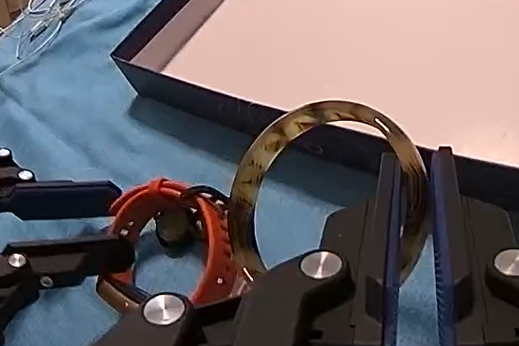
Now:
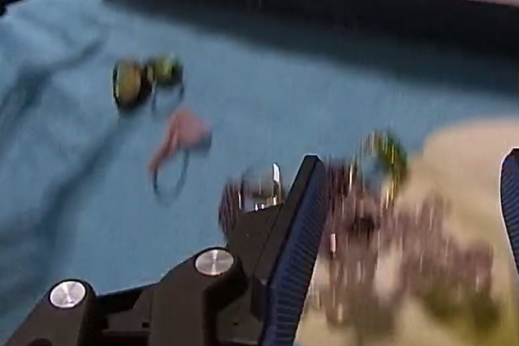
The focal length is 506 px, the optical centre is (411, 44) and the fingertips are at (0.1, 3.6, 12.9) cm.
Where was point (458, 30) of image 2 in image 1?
out of view
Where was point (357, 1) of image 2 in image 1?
[435, 165]
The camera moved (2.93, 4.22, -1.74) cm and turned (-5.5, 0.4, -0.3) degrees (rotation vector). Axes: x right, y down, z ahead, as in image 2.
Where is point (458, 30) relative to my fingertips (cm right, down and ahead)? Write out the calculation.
In image 1: out of view, so can't triangulate
Depth: about 17.6 cm
Right of the camera = (x - centre x) * depth / focal length = (458 - 411) * 17.6 / 506 = 1.6 cm
Down from the camera = (y - centre y) * depth / focal length = (30 - 44) * 17.6 / 506 = -0.5 cm
Offset = (right, down, depth) - fingertips = (1.6, -0.5, 17.6) - (0.1, 3.6, 12.9) = (1.5, -4.1, 4.7) cm
Between the fingers? no
